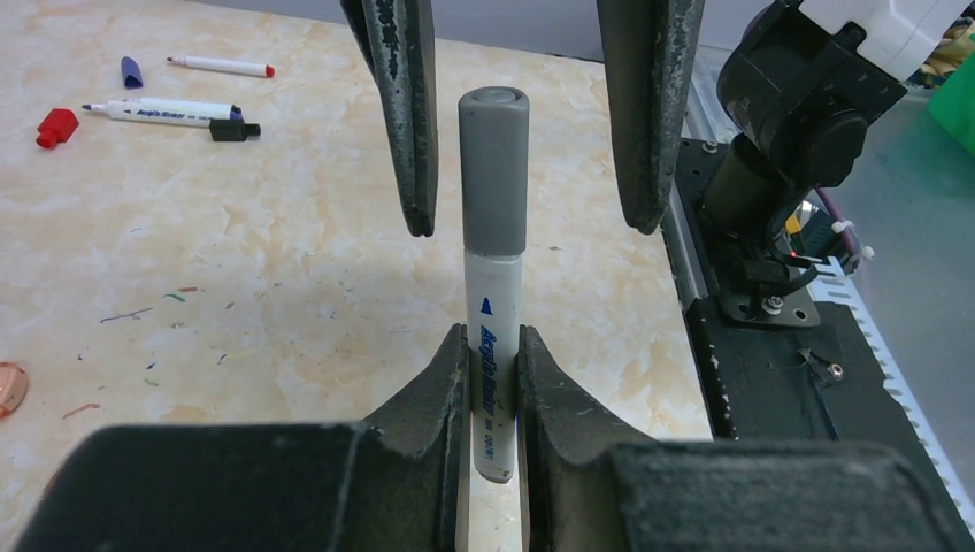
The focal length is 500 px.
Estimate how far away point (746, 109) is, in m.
0.302
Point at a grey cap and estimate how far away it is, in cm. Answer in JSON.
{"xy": [496, 171], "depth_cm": 8.9}
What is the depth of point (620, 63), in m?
0.094
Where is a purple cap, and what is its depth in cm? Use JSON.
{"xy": [130, 73], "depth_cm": 39.2}
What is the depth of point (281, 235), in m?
0.323
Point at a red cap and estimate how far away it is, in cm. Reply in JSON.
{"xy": [54, 128], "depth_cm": 34.0}
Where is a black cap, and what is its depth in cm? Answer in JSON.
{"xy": [233, 130], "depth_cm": 36.7}
